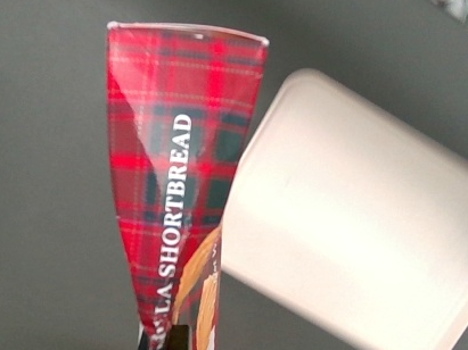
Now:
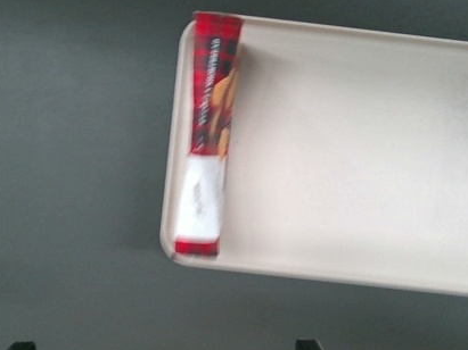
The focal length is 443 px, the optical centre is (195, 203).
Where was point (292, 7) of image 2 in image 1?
[376, 100]
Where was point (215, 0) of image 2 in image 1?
[322, 68]
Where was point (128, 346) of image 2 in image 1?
[128, 306]
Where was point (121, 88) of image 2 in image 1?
hidden
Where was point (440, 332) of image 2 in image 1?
out of view
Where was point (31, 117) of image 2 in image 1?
hidden
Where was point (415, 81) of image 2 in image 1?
[438, 196]
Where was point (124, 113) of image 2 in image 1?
hidden
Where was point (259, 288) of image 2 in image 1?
[253, 303]
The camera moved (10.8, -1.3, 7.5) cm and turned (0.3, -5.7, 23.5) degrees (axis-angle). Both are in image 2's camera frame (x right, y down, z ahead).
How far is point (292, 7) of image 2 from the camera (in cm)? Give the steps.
Same point in image 1: (376, 100)
Lens distortion: small
Without the rotation = (376, 100) rotated by (-0.3, 5.7, -23.5) degrees = (369, 23)
Disparity in x = 369 - 292 = 77 px
Pixels from centre = 369 - 195 = 174 px
Depth = (focal length × move right - pixels from centre × move ahead) / disparity = (443 × 10.8 - 174 × 7.5) / 77 = (4784.4 - 1305) / 77 = 3479.4 / 77 = 45.2 cm
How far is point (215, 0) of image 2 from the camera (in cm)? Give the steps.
Same point in image 1: (322, 68)
Lens distortion: small
Without the rotation = (322, 68) rotated by (-0.3, 5.7, -23.5) degrees = (303, 17)
Disparity in x = 303 - 215 = 88 px
Pixels from centre = 303 - 195 = 108 px
Depth = (focal length × move right - pixels from centre × move ahead) / disparity = (443 × 10.8 - 108 × 7.5) / 88 = (4784.4 - 810) / 88 = 3974.4 / 88 = 45.2 cm
